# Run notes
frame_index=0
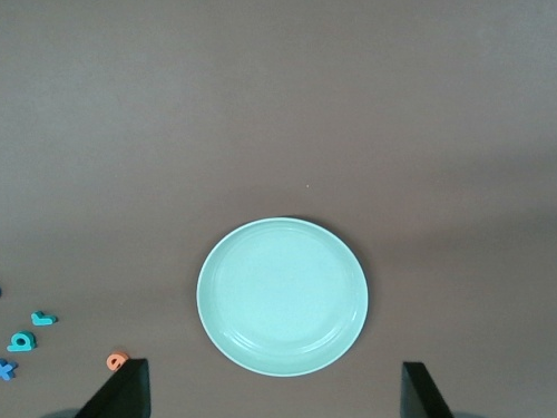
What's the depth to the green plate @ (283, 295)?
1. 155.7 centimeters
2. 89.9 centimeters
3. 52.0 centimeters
3. 52.0 centimeters
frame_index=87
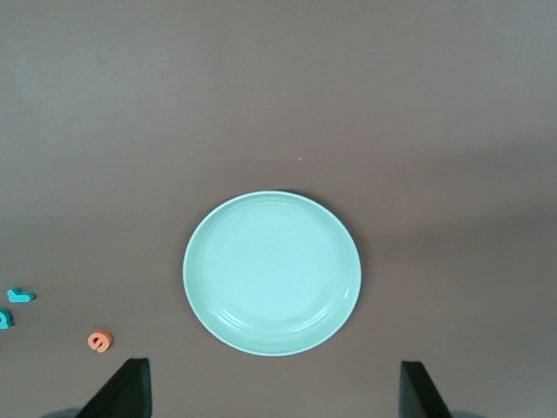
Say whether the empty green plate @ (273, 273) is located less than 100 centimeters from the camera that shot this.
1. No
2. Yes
2. Yes
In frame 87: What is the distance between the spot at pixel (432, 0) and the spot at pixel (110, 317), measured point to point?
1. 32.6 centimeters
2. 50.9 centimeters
2. 50.9 centimeters
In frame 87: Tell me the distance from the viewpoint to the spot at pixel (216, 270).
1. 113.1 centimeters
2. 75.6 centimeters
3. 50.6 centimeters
3. 50.6 centimeters
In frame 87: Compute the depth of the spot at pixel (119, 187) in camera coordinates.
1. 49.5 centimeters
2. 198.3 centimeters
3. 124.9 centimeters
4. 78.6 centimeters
1. 49.5 centimeters
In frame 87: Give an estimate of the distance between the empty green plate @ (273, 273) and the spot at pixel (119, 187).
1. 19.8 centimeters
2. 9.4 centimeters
1. 19.8 centimeters
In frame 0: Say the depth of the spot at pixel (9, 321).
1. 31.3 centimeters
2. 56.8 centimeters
2. 56.8 centimeters
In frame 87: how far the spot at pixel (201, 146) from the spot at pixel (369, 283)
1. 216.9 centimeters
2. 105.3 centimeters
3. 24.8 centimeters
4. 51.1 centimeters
3. 24.8 centimeters
